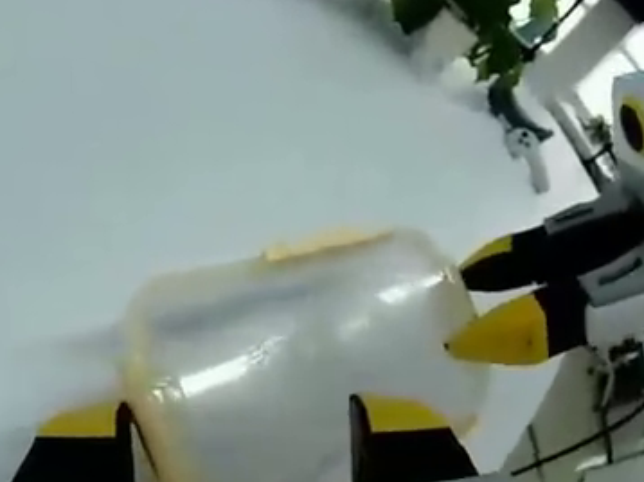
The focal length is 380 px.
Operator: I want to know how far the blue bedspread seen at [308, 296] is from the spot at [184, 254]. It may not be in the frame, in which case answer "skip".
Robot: skip
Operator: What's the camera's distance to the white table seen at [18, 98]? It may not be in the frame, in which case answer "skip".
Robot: The camera is separated from the white table seen at [18, 98] by 17.5 cm.
